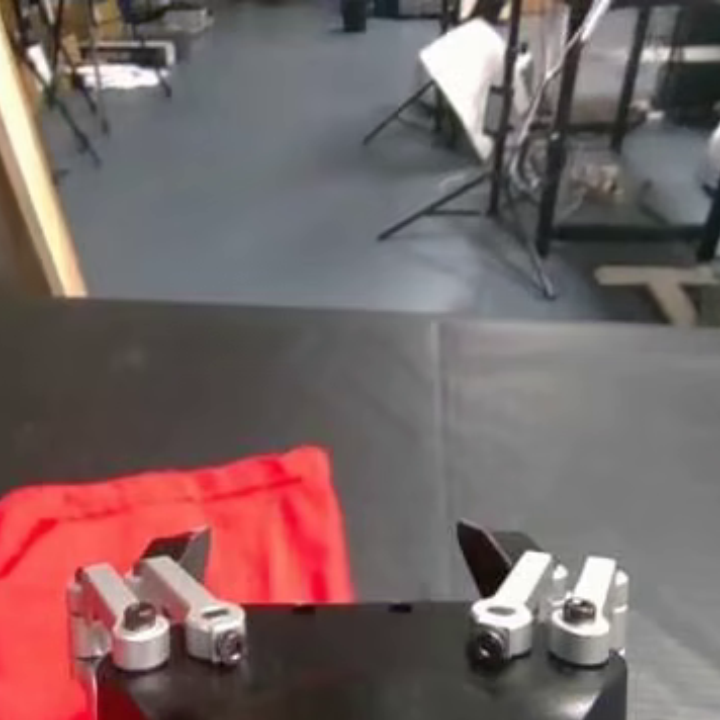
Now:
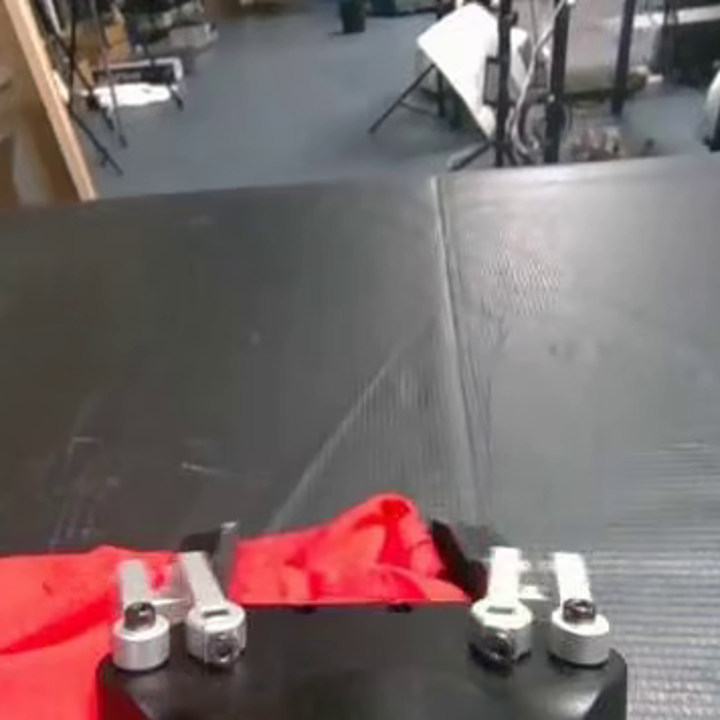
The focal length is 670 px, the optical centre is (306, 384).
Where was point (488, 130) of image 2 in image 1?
[485, 157]
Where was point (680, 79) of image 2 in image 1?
[681, 118]
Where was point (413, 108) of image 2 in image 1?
[409, 122]
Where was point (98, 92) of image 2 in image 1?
[82, 70]
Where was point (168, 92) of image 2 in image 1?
[157, 77]
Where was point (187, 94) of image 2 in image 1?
[176, 82]
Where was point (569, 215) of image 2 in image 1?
[618, 425]
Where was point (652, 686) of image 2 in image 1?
out of view
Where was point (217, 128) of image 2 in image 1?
[205, 123]
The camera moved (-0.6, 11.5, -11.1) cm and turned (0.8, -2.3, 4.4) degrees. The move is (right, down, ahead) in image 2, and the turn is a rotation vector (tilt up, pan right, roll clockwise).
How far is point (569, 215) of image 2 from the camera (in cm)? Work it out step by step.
Match in image 1: (618, 425)
Lens distortion: small
With the camera's turn undone = (618, 425) rotated by (-0.8, 2.3, -4.4) degrees = (654, 410)
Parallax in y = 410 − 215 = 195 px
Pixels from centre = 410 − 384 = 26 px
Depth = (focal length × move down − pixels from centre × move ahead) ÷ parallax = (670 × 11.5 − 26 × (-11.1)) ÷ 195 = (7705 − (-288.6)) ÷ 195 = 7993.6 ÷ 195 = 41.0 cm
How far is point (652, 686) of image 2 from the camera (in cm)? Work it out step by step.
Match in image 1: out of view, so can't triangulate
Depth ≈ 18.0 cm
